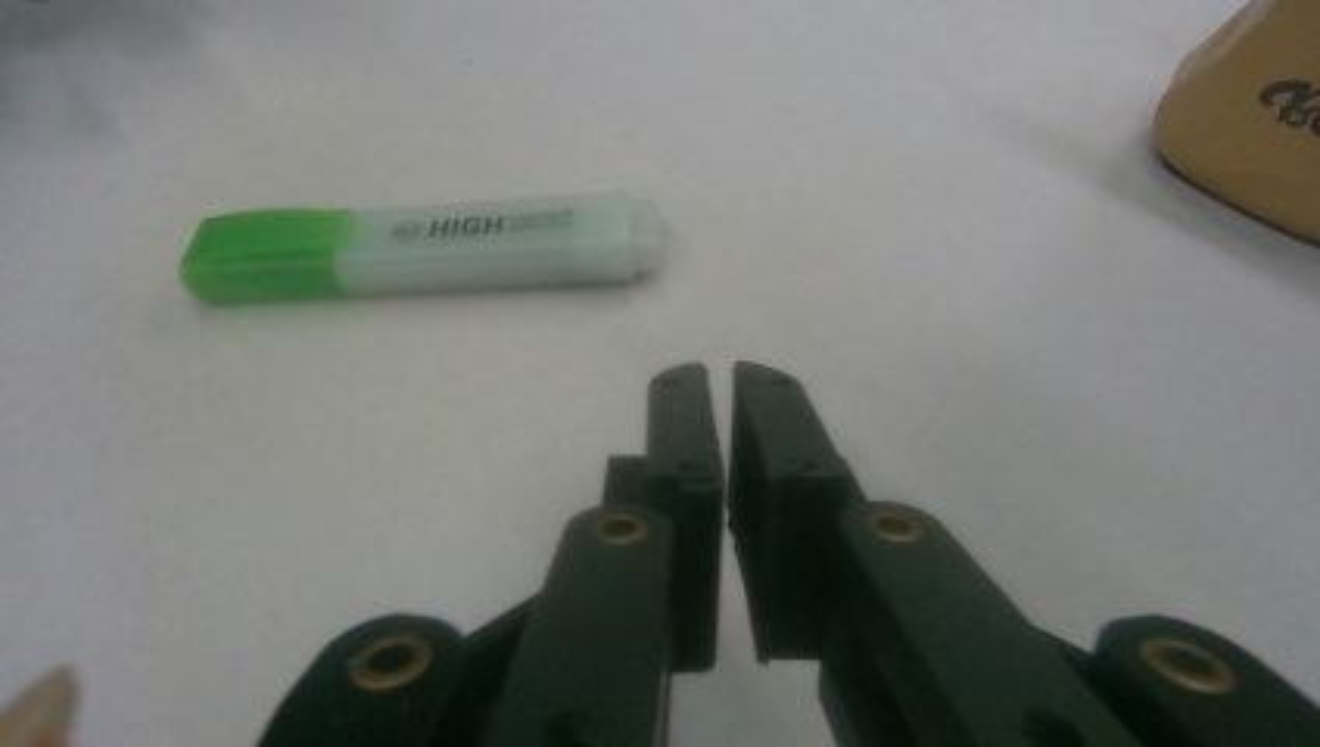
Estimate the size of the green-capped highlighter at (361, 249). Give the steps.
Physical span: about 12.3 cm
Opposite edges: (184, 259), (659, 234)
Apparent span = sqrt((659 - 184)^2 + (259 - 234)^2) = 476 px
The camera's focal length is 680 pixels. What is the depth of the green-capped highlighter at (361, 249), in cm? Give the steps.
Distance = focal length * physical span / apparent span = 680 * 12.3 / 476 = 17.6 cm
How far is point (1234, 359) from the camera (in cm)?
16.4
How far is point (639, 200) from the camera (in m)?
0.190
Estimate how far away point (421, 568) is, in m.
0.138
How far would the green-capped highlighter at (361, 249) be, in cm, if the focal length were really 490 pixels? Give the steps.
Distance = focal length * physical span / apparent span = 490 * 12.3 / 476 = 12.7 cm
